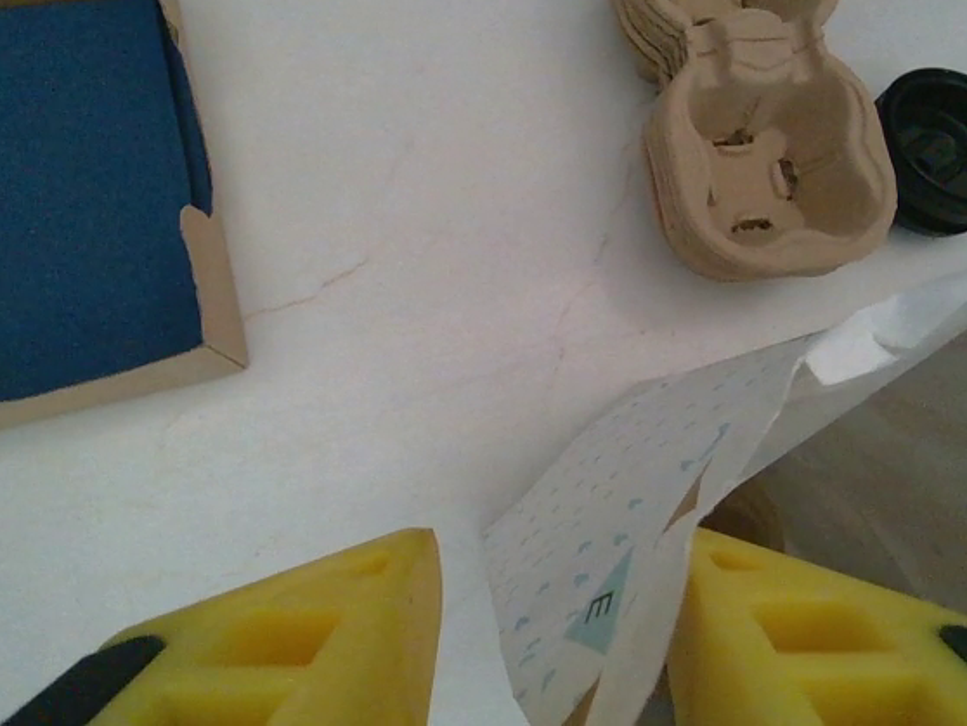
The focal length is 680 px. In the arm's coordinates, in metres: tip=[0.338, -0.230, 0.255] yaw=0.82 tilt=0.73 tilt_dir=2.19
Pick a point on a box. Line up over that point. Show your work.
Box: pixel (108, 276)
Spot straight below the gripper: (461, 516)
Gap right in the image: about -0.165 m
Gap up in the image: about 0.108 m
Image right, in the arm's axes = (cos(yaw), sin(yaw)) = (cos(0.82), sin(0.82)) = (0.682, 0.731)
Image up, in the arm's axes = (-sin(yaw), cos(yaw)) = (-0.731, 0.682)
Move = gap right * image right + gap up * image up = -0.165 * (0.682, 0.731) + 0.108 * (-0.731, 0.682) = (-0.191, -0.047) m
Target = tip + move = (0.338, -0.230) + (-0.191, -0.047) = (0.147, -0.277) m
Length of the move = sqrt((-0.191)^2 + (-0.047)^2) = 0.197 m
Lined up before moving (within 0.02 m)? 0.197 >= 0.02, so no
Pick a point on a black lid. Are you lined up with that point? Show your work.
Black lid: pixel (962, 149)
Spot straight below the gripper: (461, 516)
Gap right in the image: about 0.275 m
Gap up in the image: about 0.194 m
Image right, in the arm's axes = (cos(yaw), sin(yaw)) = (cos(0.82), sin(0.82)) = (0.682, 0.731)
Image up, in the arm's axes = (-sin(yaw), cos(yaw)) = (-0.731, 0.682)
Move = gap right * image right + gap up * image up = 0.275 * (0.682, 0.731) + 0.194 * (-0.731, 0.682) = (0.046, 0.333) m
Target = tip + move = (0.338, -0.230) + (0.046, 0.333) = (0.384, 0.103) m
Length of the move = sqrt(0.046^2 + 0.333^2) = 0.336 m
Lined up (within 0.02 m)? 0.336 >= 0.02, so no
